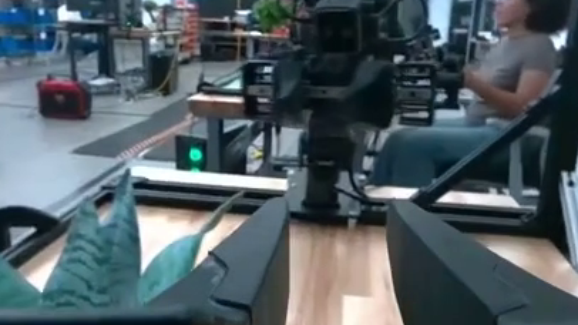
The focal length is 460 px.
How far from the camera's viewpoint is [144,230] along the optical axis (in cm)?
70.9

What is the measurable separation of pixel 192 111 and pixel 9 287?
154.8cm

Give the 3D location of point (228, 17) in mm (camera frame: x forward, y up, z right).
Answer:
(5371, 1697, -707)

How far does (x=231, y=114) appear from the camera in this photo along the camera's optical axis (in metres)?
1.765

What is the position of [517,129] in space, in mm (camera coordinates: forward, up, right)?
(665, 49, 338)

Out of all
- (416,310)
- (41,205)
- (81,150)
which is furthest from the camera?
(81,150)

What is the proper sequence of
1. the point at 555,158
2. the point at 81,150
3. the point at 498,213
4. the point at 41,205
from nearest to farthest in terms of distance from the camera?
the point at 555,158 < the point at 498,213 < the point at 41,205 < the point at 81,150

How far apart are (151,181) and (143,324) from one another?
0.845 meters

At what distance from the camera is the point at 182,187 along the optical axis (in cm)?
83.5

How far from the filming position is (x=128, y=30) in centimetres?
533.2

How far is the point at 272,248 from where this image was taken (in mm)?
79

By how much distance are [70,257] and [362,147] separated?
0.517m

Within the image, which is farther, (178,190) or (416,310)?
(178,190)

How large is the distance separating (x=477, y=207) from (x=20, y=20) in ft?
19.177

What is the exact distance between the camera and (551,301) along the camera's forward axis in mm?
61

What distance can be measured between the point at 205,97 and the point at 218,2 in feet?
12.888

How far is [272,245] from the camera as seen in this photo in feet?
0.264

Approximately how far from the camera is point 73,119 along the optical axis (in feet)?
15.129

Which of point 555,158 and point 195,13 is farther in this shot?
point 195,13

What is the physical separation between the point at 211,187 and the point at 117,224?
20.90 inches

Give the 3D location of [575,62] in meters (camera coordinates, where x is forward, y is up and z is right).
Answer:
(0.630, 0.143, 0.408)

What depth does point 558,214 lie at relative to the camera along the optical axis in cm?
68.8
